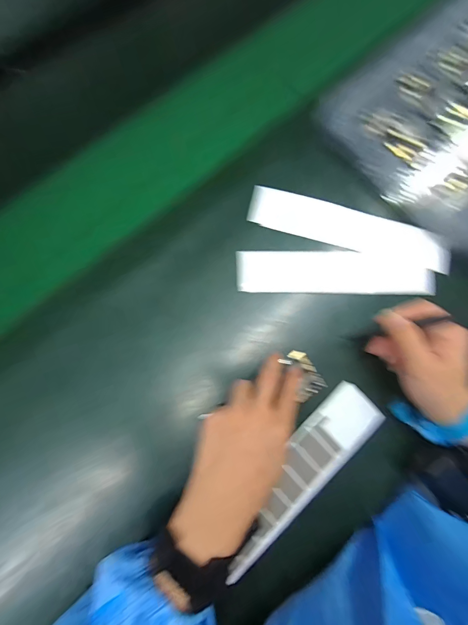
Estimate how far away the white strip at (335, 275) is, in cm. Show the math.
Edge pixels: (236, 273), (433, 273)
Actual span ≈ 23.2 cm
Span in the image = 433 - 236 = 197 px
Focal length ≈ 300 px
Distance = focal length * actual span / span in the image = 300 * 23.2 / 197 = 35.3 cm
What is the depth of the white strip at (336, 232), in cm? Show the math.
Edge pixels: (250, 203), (449, 255)
Actual span ≈ 24.9 cm
Span in the image = sqrt((449 - 250)^2 + (255 - 203)^2) = 206 px
Distance = focal length * actual span / span in the image = 300 * 24.9 / 206 = 36.3 cm
